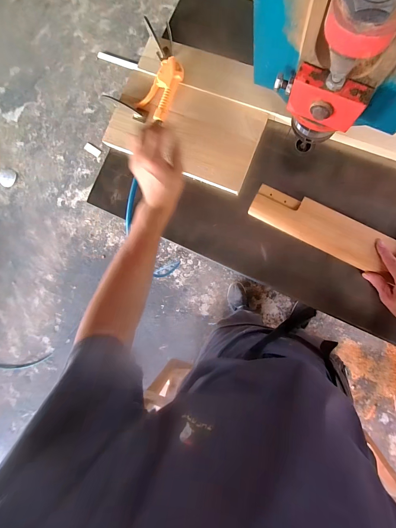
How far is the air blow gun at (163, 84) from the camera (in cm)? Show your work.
Edge pixels: (182, 66), (152, 118)
True span ≈ 12.6 cm
Span in pixels = √((182 - 152)² + (118 - 66)²) = 60 px
Focal length ≈ 250 px
Depth = focal length · true span / span in pixels = 250 · 12.6 / 60 = 52.5 cm
